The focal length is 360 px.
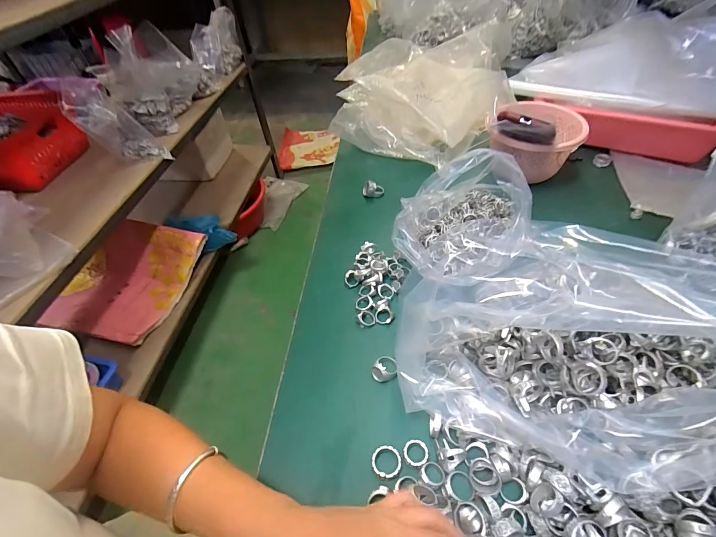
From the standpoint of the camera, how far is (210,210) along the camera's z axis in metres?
1.487

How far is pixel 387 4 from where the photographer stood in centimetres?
105.1

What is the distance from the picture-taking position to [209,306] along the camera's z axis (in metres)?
1.358

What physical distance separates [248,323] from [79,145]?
74.0cm

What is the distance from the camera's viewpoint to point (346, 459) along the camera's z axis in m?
0.338

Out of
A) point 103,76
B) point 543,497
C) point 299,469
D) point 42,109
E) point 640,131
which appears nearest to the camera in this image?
point 543,497

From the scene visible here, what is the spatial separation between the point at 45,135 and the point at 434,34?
1.075 metres

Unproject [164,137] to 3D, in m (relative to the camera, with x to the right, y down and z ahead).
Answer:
(-0.576, -0.392, 1.065)

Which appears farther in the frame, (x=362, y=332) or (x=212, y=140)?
(x=212, y=140)

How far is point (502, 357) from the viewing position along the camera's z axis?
0.334 meters

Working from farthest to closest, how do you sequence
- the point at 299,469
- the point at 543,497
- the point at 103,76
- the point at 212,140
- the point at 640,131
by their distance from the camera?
the point at 212,140, the point at 103,76, the point at 640,131, the point at 299,469, the point at 543,497

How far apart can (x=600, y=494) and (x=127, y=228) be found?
1.398m

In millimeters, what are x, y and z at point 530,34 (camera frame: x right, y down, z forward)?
(427, -579, 885)

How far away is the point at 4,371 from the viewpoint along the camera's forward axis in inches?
8.45

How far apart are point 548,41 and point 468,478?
1.008 meters

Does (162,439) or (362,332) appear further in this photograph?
(362,332)

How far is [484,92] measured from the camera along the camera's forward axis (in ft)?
2.251

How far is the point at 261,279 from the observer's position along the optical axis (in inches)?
56.68

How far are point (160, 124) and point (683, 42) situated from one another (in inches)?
47.60

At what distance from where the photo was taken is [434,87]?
27.69 inches

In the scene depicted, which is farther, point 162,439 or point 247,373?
point 247,373

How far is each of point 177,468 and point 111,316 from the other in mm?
1003

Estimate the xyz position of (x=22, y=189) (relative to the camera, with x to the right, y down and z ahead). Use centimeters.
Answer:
(-84.5, -20.0, 90.1)
